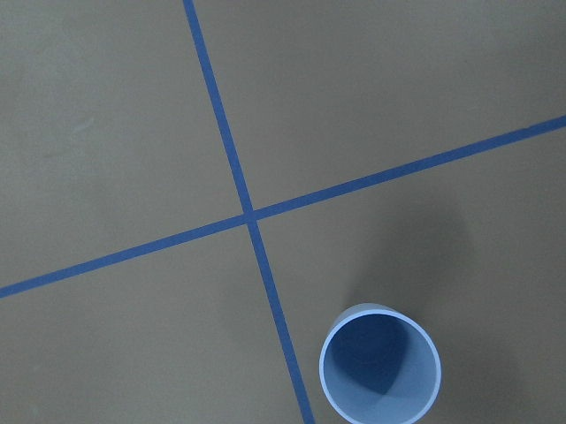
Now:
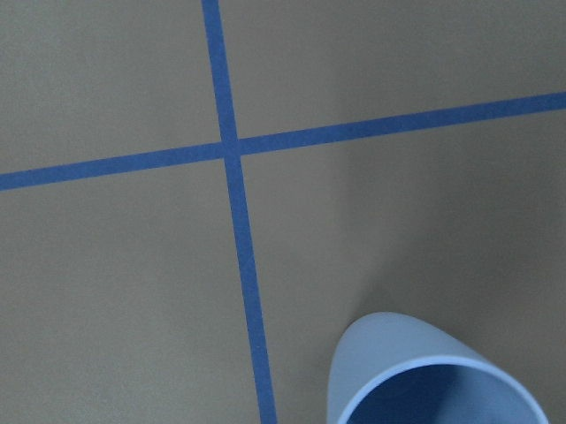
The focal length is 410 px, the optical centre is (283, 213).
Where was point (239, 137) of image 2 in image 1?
[254, 209]
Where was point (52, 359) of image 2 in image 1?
[156, 368]
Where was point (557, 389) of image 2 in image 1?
[487, 342]
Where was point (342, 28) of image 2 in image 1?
[307, 135]
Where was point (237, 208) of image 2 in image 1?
[259, 253]
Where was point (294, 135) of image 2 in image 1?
[287, 203]
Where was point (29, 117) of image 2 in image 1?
[127, 216]
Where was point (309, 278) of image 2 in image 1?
[310, 291]
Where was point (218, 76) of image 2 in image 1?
[237, 175]
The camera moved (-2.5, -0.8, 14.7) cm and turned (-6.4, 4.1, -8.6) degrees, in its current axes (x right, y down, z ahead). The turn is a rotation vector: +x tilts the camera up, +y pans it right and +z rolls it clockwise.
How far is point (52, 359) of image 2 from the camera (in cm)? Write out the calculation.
In image 1: (156, 368)
Lens distortion: small
With the camera's turn undone = (156, 368) rotated by (6.4, -4.1, 8.6) degrees = (109, 299)
Disparity in y = 299 − 359 = -60 px
Pixels from centre = 299 − 213 = 86 px
Depth = (focal length × move down − pixels from centre × move ahead) ÷ disparity = (410 × (-0.8) − 86 × 14.7) ÷ (-60) = (-328 − 1264.2) ÷ (-60) = -1592.2 ÷ (-60) = 26.5 cm
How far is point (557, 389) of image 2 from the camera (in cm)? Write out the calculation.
In image 1: (487, 342)
Lens distortion: small
With the camera's turn undone = (487, 342) rotated by (6.4, -4.1, 8.6) degrees = (429, 315)
Disparity in x = 429 − 557 = -128 px
Pixels from centre = 429 − 283 = 146 px
Depth = (focal length × move right − pixels from centre × move ahead) ÷ disparity = (410 × (-2.5) − 146 × 14.7) ÷ (-128) = (-1025 − 2146.2) ÷ (-128) = -3171.2 ÷ (-128) = 24.8 cm
